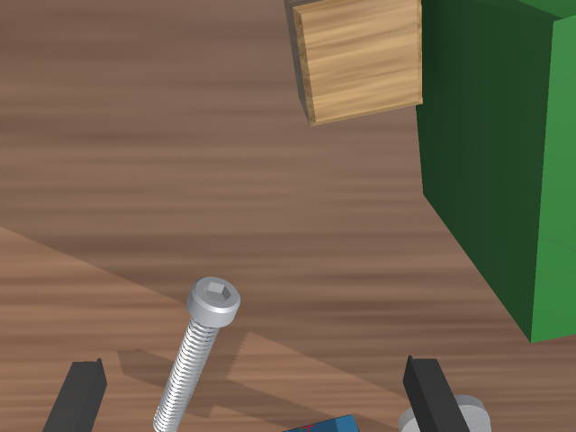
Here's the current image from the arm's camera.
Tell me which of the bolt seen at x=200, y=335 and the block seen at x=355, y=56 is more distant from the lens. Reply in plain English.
The bolt.
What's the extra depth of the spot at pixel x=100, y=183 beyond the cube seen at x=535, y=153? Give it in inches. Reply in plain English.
Approximately 1.7 in.
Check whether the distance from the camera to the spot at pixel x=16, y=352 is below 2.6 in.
No.
